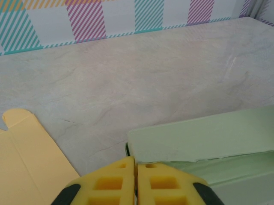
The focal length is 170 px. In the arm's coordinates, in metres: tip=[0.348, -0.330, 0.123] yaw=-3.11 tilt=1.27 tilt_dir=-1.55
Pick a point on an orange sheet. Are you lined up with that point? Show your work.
Orange sheet: at (25, 162)
Spot straight below the gripper: (135, 166)
Offset right in the image ≈ -0.133 m
Offset up in the image ≈ 0.056 m
Image right, in the arm's axes = (cos(yaw), sin(yaw)) = (cos(-3.11), sin(-3.11)) = (-1.000, -0.032)
Image up, in the arm's axes = (-sin(yaw), cos(yaw)) = (0.032, -1.000)
Move = offset right × image right + offset up × image up = -0.133 × (-1.000, -0.032) + 0.056 × (0.032, -1.000) = (0.135, -0.052) m
Goal = tip + move = (0.348, -0.330) + (0.135, -0.052) = (0.483, -0.382) m
Length of the move = √(0.135² + (-0.052)²) = 0.145 m
Lined up (within 0.02 m)? 0.145 ≥ 0.02, so no
